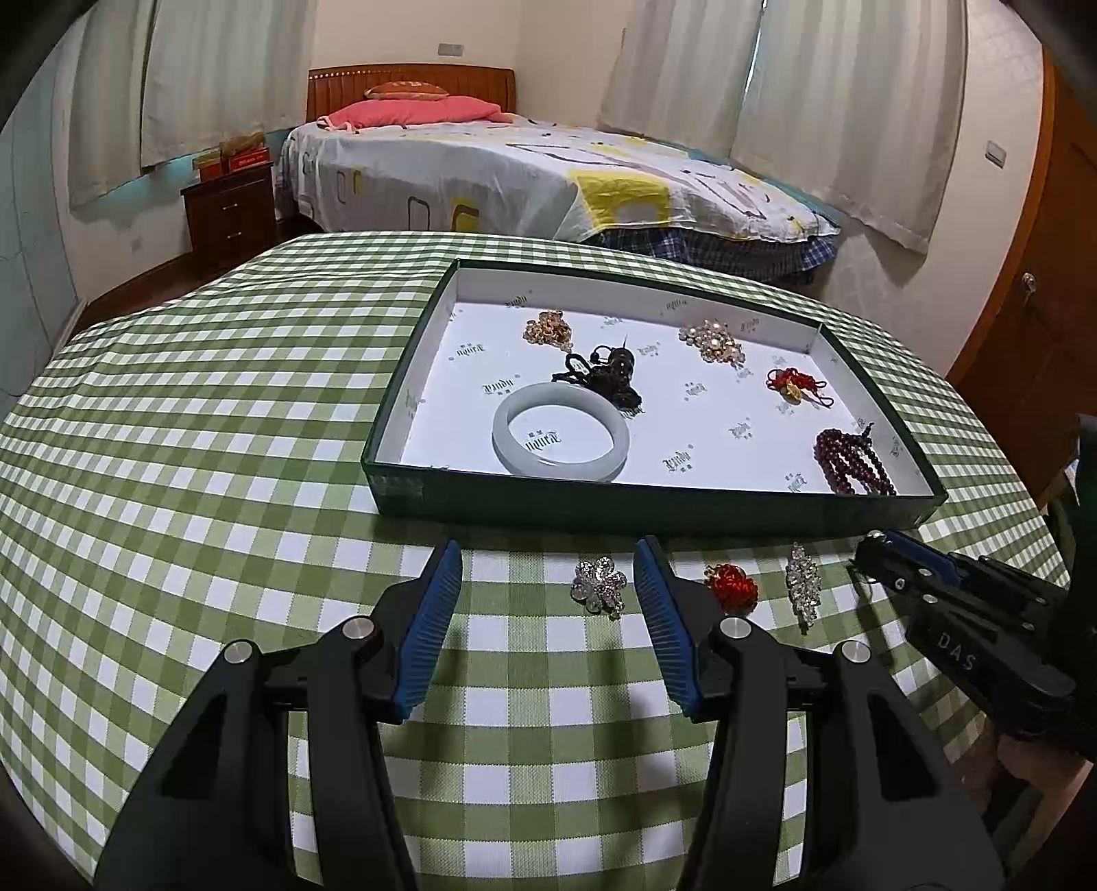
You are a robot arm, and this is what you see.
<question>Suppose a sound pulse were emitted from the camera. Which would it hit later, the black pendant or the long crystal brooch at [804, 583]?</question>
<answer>The black pendant</answer>
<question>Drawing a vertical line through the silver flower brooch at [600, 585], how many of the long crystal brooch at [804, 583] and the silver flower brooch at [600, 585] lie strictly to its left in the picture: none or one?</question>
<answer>None</answer>
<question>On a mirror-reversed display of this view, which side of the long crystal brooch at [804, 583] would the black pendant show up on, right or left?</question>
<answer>Right</answer>
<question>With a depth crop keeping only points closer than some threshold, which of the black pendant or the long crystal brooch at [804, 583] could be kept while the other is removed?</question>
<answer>The long crystal brooch</answer>
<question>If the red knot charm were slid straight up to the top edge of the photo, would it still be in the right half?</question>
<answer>Yes</answer>
